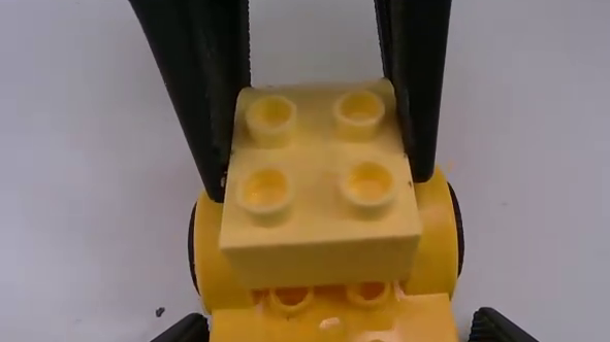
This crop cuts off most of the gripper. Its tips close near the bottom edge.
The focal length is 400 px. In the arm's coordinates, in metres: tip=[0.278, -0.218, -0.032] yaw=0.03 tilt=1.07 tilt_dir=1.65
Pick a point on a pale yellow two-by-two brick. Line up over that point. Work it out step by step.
Pale yellow two-by-two brick: at (320, 159)
Going straight down, the gripper lands at: (341, 333)
Offset right in the picture: about 0.000 m
Offset up in the picture: about 0.020 m
Picture right, in the arm's axes = (cos(yaw), sin(yaw)) = (cos(0.03), sin(0.03)) = (1.000, 0.030)
Picture up, in the arm's axes = (-sin(yaw), cos(yaw)) = (-0.030, 1.000)
Move = offset right * picture right + offset up * picture up = 0.000 * (1.000, 0.030) + 0.020 * (-0.030, 1.000) = (-0.001, 0.020) m
Goal = tip + move = (0.278, -0.218) + (-0.001, 0.020) = (0.277, -0.198) m
Length of the move = sqrt((-0.001)^2 + 0.020^2) = 0.02002 m
Lined up before the move (within 0.02 m)? 0.02002 >= 0.02, so no
